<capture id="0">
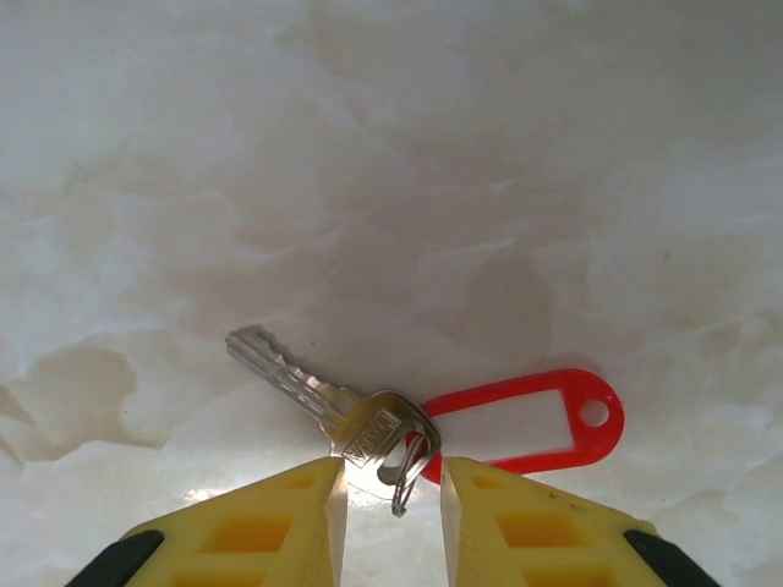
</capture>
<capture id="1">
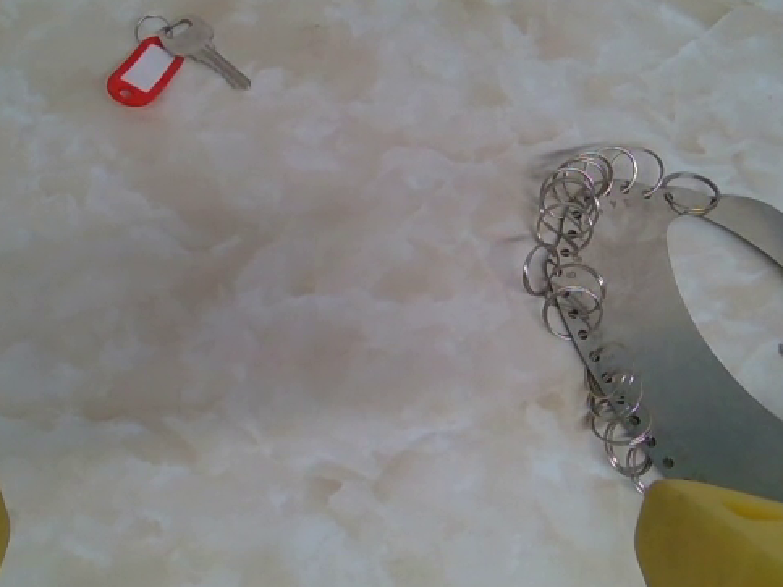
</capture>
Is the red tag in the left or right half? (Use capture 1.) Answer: left
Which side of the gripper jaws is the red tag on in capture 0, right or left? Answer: right
